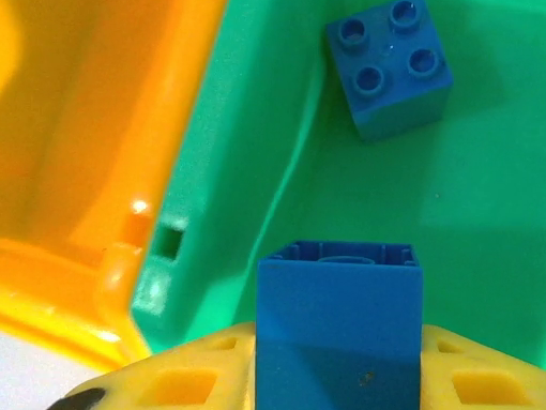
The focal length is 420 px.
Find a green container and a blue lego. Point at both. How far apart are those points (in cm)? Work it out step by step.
Green container: pixel (532, 201), depth ≈ 15.1 cm
Blue lego: pixel (339, 321), depth ≈ 7.7 cm
Difference across the image ≈ 7.3 cm
Depth difference = 15.1 − 7.7 = 7.4 cm
Total distance = √(difference across the image² + depth difference²) = √(7.3² + 7.4²) = 10.4 cm
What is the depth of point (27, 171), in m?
0.185
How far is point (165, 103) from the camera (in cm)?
9.5
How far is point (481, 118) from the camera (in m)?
0.158
